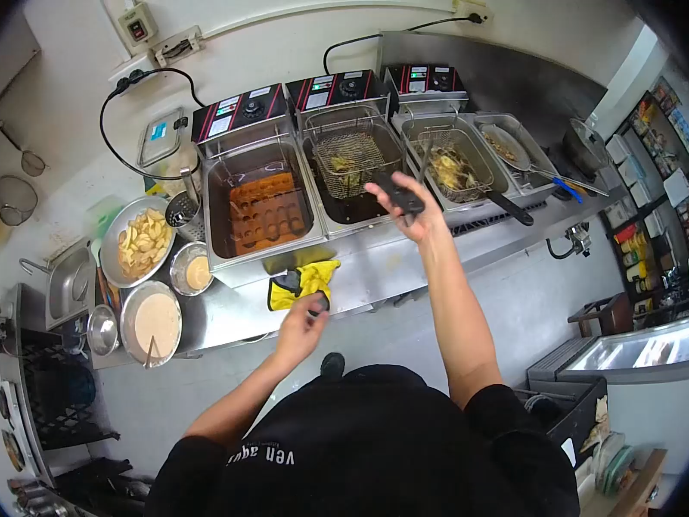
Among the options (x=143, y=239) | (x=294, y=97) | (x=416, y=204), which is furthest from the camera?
(x=143, y=239)

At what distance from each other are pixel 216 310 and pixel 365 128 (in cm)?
65.8

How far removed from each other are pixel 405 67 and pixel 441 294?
63.3 cm

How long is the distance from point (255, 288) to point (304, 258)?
0.529ft

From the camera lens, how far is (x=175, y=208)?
0.635 meters

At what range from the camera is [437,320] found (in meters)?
0.377

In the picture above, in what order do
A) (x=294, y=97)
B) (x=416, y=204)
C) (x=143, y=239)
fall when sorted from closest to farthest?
(x=416, y=204) → (x=294, y=97) → (x=143, y=239)

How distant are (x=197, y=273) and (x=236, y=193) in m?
0.261

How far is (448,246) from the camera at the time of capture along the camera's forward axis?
382mm

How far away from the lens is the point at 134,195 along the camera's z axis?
78.1 cm

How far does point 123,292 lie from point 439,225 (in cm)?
90.2

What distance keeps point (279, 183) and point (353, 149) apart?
239mm

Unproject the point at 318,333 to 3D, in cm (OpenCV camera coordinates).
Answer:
(-4.2, 12.2, 41.7)

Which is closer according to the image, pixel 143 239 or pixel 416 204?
pixel 416 204

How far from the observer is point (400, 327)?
1467 millimetres

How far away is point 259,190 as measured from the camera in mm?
725

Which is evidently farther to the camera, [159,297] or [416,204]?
[159,297]

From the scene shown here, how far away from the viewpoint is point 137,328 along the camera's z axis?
577 millimetres

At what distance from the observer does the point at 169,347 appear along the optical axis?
1.904ft

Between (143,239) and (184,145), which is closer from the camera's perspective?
(184,145)

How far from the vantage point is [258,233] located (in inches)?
27.05

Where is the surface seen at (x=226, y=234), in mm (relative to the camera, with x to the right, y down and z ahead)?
(-317, -68, 662)

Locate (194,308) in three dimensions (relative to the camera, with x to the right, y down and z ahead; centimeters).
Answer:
(-42.2, 13.8, 65.0)
